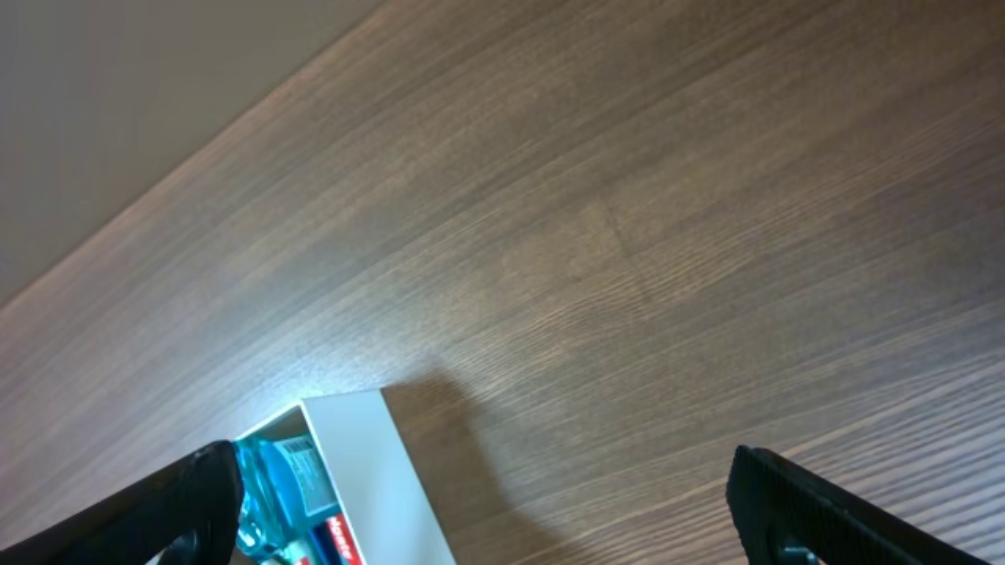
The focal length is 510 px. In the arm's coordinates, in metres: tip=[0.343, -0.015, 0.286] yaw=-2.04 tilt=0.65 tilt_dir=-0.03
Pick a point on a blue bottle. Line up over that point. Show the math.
Blue bottle: at (291, 501)
Where the gripper would land: (625, 386)
Gap right in the picture ≈ -0.210 m
Gap up in the picture ≈ -0.075 m
Picture right, in the arm's axes = (cos(yaw), sin(yaw)) = (cos(-2.04), sin(-2.04)) = (-0.452, -0.892)
Picture up, in the arm's axes = (-sin(yaw), cos(yaw)) = (0.892, -0.452)
Move = gap right * picture right + gap up * picture up = -0.210 * (-0.452, -0.892) + (-0.075) * (0.892, -0.452) = (0.028, 0.221) m
Target = tip + move = (0.343, -0.015) + (0.028, 0.221) = (0.371, 0.206) m
Length of the move = sqrt(0.028^2 + 0.221^2) = 0.223 m
Lined up to begin with (within 0.02 m)? 0.223 >= 0.02, so no
